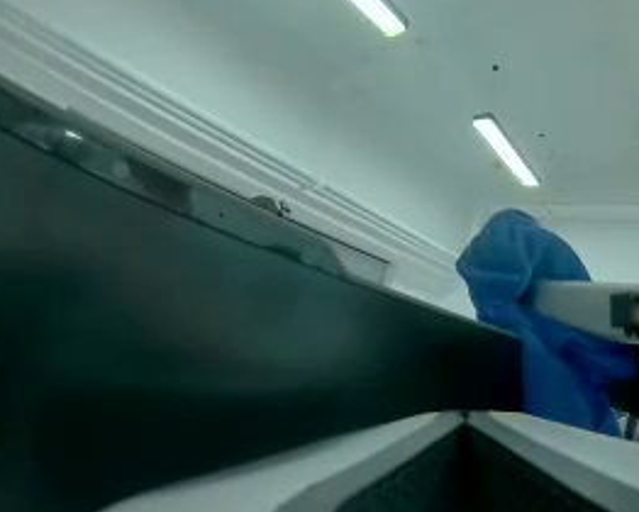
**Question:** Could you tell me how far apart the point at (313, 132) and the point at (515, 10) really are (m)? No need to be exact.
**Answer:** Around 2.04 m, point to point.

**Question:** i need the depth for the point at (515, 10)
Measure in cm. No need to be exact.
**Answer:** It's roughly 204 cm from the lens.

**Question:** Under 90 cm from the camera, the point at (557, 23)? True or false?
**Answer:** False

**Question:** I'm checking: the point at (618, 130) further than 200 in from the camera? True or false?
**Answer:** False

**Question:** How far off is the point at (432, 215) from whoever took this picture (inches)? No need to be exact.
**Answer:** Around 169 in.

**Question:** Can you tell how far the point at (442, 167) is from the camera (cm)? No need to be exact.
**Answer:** I'd estimate 429 cm.

